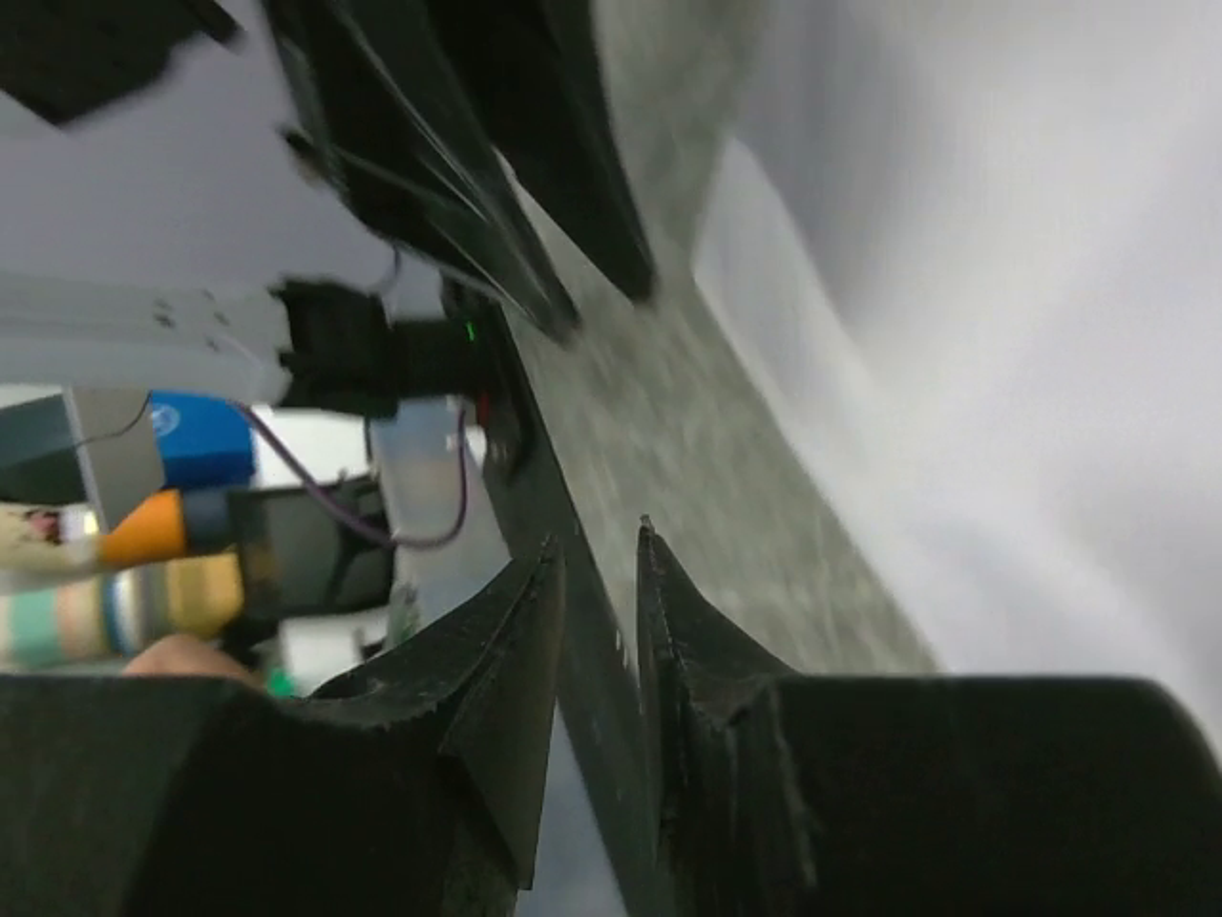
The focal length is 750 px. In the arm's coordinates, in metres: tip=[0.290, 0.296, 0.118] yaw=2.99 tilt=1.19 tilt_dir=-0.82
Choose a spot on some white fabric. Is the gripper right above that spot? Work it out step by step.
White fabric: pixel (961, 258)
Spot straight below the gripper: (989, 474)
Gap right in the picture ≈ -0.017 m
Gap up in the picture ≈ 0.055 m
Picture right, in the arm's axes = (cos(yaw), sin(yaw)) = (cos(2.99), sin(2.99)) = (-0.989, 0.151)
Picture up, in the arm's axes = (-sin(yaw), cos(yaw)) = (-0.151, -0.989)
Move = gap right · picture right + gap up · picture up = -0.017 · (-0.989, 0.151) + 0.055 · (-0.151, -0.989) = (0.009, -0.057) m
Target = tip + move = (0.290, 0.296) + (0.009, -0.057) = (0.299, 0.239) m
Distance to move = √(0.009² + (-0.057)²) = 0.058 m
Lined up (within 0.02 m)? 0.058 ≥ 0.02, so no
